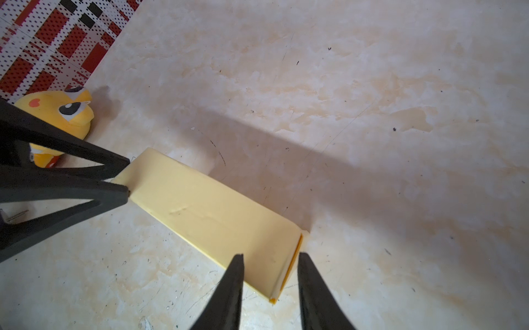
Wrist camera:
For the arm to point straight at the plush toy at 61,108, its up/down shift in the gripper's own frame is 1 in up.
The camera sees the plush toy at 61,108 at a depth of 12 in.
To center on the plush toy at 61,108, the arm must translate left.
